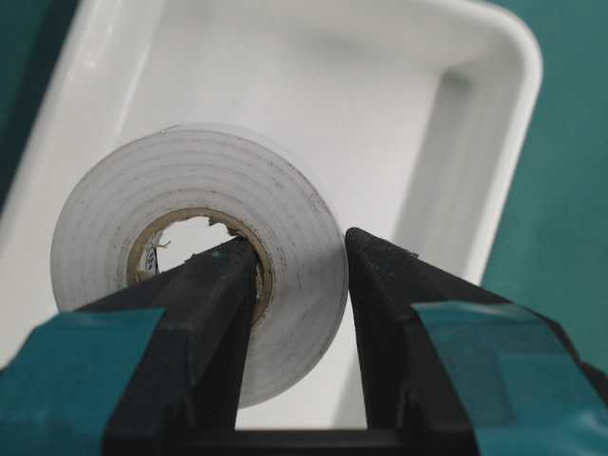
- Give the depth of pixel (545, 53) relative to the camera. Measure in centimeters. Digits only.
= 33.4
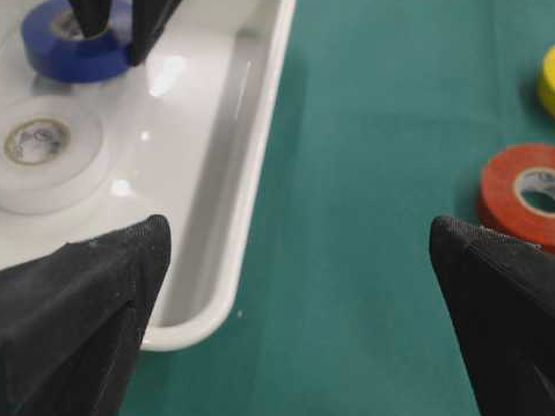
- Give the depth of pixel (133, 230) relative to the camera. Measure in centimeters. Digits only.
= 14.8
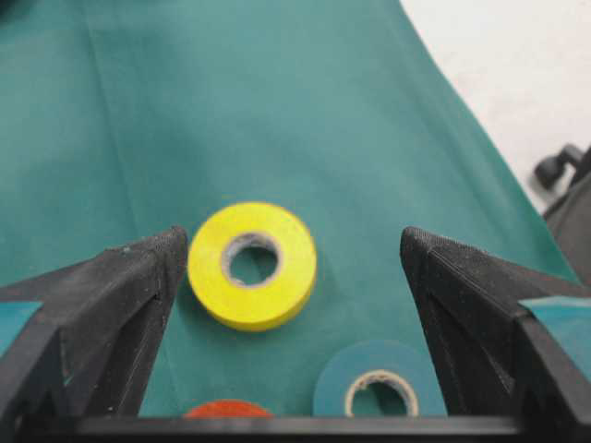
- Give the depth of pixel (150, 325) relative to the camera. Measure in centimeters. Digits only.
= 13.9
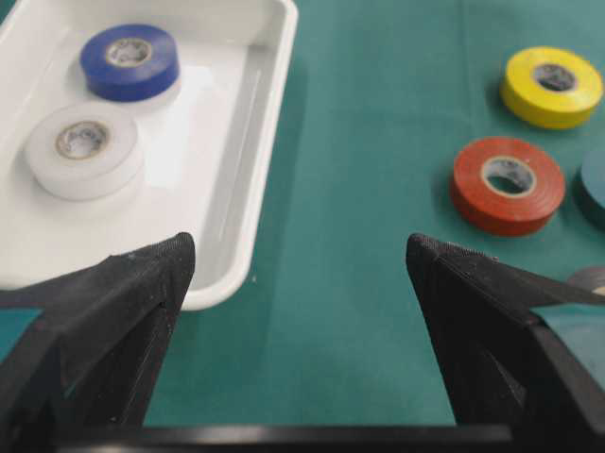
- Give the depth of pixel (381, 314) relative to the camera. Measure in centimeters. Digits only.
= 36.8
